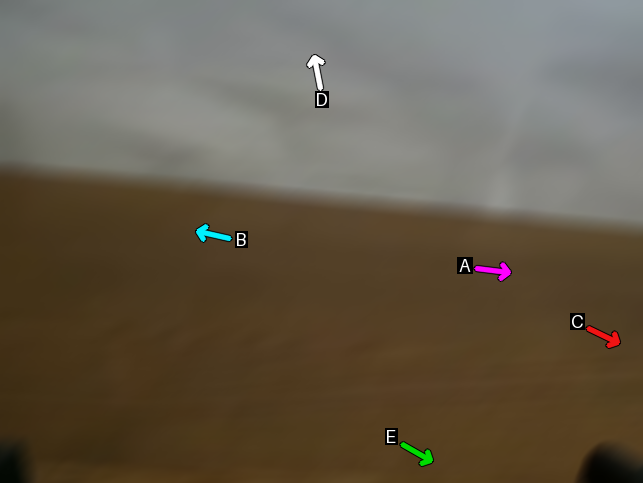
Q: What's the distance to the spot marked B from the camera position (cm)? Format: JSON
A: {"estimate_cm": 53.1}
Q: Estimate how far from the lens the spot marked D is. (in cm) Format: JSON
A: {"estimate_cm": 57.6}
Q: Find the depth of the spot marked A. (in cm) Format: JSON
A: {"estimate_cm": 54.5}
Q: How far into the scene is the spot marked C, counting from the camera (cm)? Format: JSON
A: {"estimate_cm": 46.2}
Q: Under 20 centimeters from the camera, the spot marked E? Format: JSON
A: {"estimate": false}
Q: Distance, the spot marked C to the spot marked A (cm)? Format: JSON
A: {"estimate_cm": 11.6}
